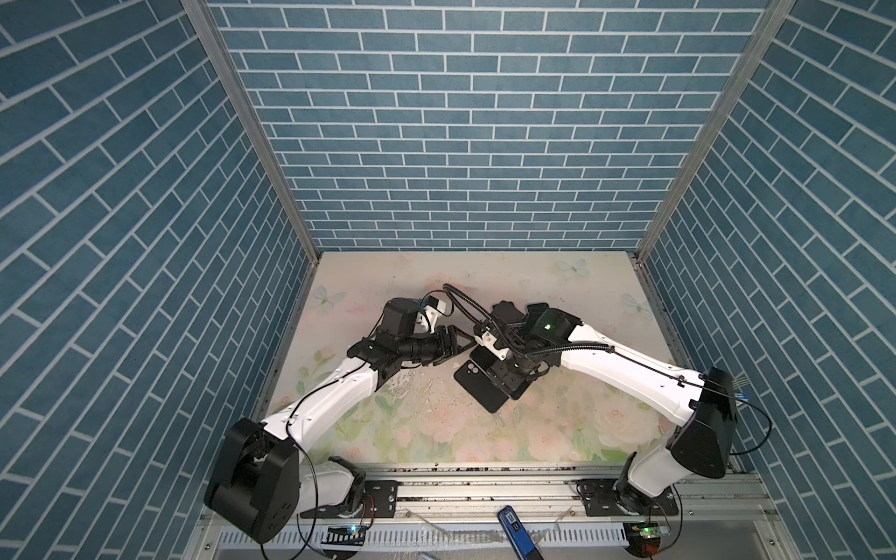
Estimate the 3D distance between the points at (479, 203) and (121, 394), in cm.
92.7
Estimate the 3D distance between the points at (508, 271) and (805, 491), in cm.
86.6
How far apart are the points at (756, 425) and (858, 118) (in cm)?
63.8
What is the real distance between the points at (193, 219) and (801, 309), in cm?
124.7
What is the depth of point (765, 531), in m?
0.726
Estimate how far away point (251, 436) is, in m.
0.422
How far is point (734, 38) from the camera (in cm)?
76.7
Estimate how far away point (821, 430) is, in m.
0.642
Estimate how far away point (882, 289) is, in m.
0.549
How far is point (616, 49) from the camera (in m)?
0.778
